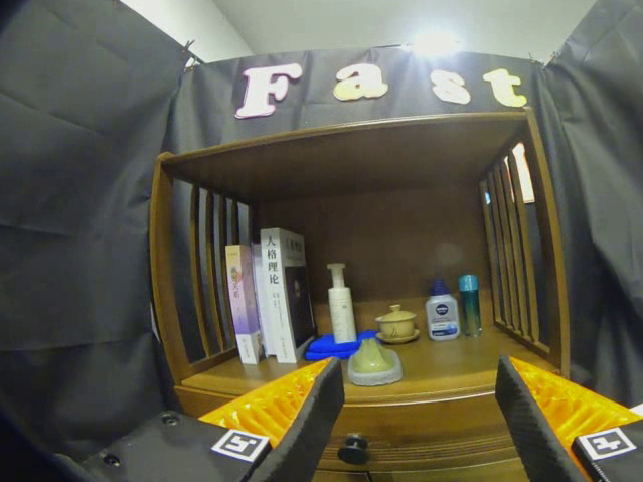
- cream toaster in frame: NO
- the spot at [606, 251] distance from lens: 801 millimeters
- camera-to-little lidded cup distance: 609 millimeters
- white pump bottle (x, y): [342, 304]
